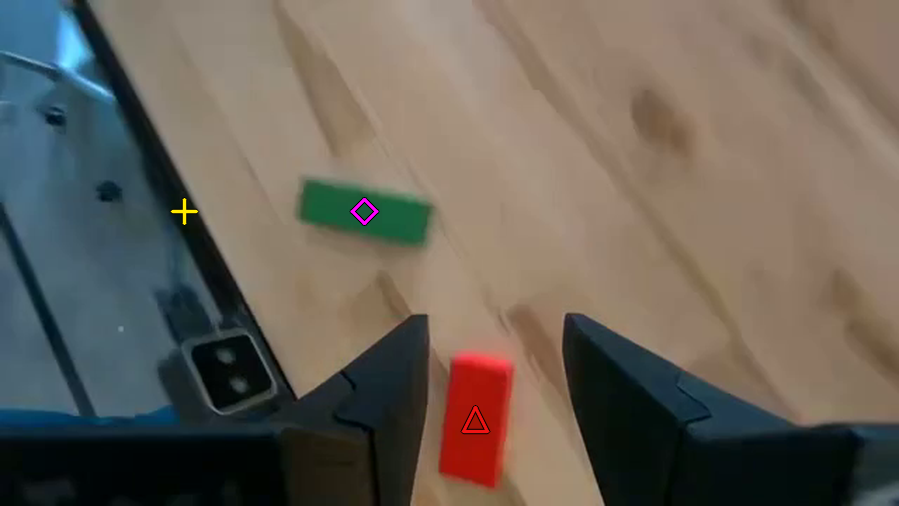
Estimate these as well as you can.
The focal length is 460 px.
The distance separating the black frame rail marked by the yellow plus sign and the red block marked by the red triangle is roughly 23 cm.
